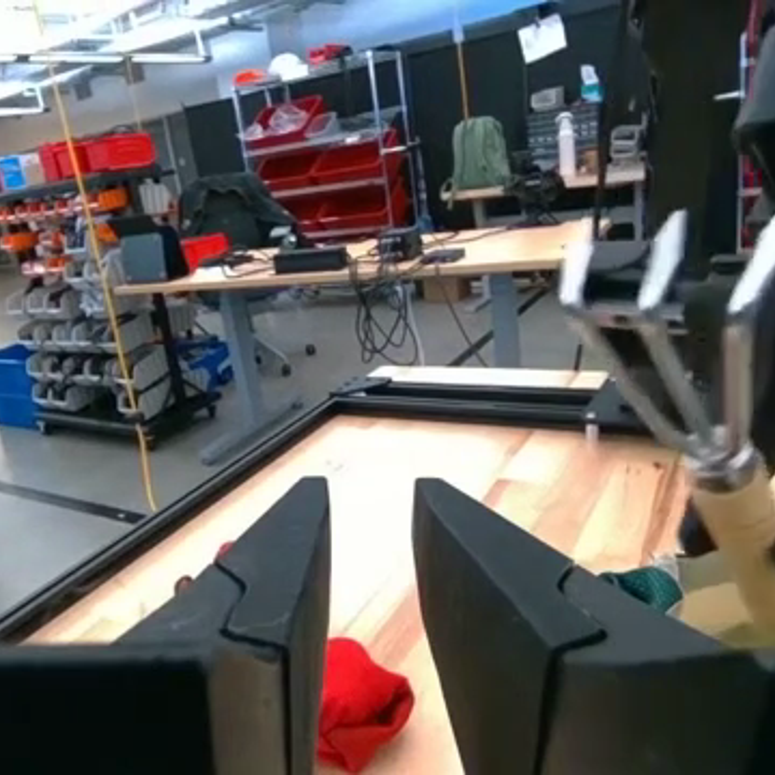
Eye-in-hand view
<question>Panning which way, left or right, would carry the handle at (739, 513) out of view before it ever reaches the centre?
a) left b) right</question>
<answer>a</answer>
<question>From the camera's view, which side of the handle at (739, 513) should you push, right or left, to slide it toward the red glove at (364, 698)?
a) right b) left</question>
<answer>a</answer>
